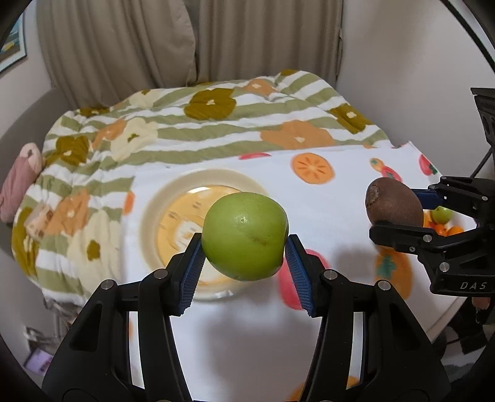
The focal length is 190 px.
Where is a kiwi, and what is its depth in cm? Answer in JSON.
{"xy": [390, 201], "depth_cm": 11.0}
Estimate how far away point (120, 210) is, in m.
0.505
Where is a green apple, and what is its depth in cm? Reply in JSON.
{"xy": [244, 226], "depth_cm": 9.2}
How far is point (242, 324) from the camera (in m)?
0.180
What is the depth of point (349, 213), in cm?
27.2
